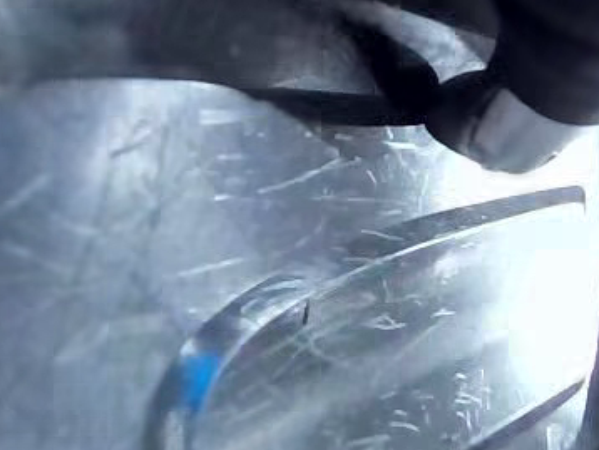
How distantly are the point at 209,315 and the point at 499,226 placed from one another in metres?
0.104

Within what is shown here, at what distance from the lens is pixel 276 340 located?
0.379 feet

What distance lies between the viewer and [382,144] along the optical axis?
130 millimetres

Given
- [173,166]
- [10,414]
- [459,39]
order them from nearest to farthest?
[10,414], [173,166], [459,39]

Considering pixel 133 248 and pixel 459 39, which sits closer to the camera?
pixel 133 248

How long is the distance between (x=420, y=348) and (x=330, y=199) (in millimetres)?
54

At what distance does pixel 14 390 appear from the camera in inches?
3.08

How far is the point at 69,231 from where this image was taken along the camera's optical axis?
3.33 inches

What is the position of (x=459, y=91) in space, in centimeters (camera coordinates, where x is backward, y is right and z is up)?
(-12.1, 3.8, 3.2)

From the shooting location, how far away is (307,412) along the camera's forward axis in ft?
0.399

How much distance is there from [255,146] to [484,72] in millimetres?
54

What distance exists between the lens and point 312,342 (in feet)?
0.401

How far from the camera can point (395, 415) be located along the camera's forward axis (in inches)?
5.67

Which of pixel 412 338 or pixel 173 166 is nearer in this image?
pixel 173 166

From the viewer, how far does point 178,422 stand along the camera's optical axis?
10.0 cm

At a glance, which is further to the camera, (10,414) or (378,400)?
(378,400)

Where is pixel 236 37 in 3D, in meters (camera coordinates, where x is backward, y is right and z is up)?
(-0.103, -0.012, 0.037)

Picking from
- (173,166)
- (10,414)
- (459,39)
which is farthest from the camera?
(459,39)

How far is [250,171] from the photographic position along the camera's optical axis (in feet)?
0.368

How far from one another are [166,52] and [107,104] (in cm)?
1.5

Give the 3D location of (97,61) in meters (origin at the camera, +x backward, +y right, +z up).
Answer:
(-0.090, -0.034, 0.028)

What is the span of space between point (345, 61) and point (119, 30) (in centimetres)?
5.0

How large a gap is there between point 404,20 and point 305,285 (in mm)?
67
